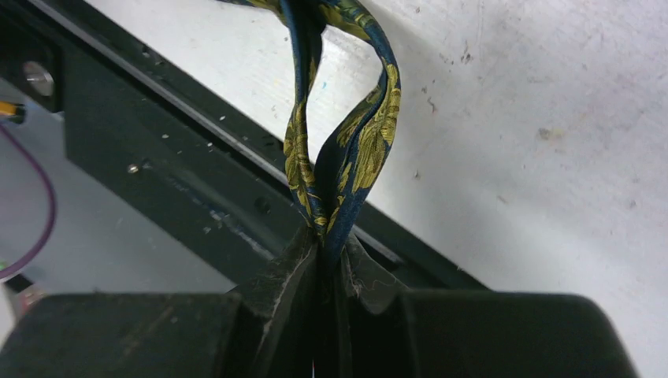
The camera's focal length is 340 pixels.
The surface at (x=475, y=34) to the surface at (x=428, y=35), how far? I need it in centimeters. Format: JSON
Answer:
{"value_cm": 2.1}
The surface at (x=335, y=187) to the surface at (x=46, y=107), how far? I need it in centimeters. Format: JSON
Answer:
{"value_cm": 33.2}
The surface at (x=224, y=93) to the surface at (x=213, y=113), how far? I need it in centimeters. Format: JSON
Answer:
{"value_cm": 2.2}
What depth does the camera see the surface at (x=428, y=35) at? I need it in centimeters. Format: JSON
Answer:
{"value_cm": 16.8}
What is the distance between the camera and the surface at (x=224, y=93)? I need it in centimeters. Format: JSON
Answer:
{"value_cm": 23.4}
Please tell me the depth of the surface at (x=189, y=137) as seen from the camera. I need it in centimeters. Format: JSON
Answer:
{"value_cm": 26.6}
